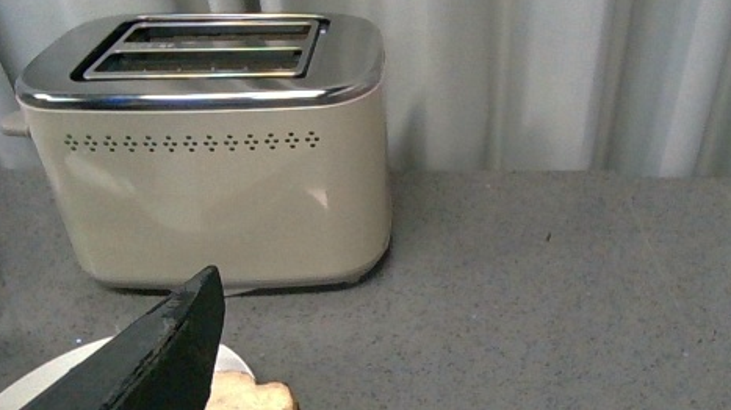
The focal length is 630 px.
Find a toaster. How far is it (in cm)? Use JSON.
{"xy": [204, 140], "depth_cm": 40.7}
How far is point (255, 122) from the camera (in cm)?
40.3
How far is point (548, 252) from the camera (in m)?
0.535
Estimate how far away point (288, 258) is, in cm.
46.4
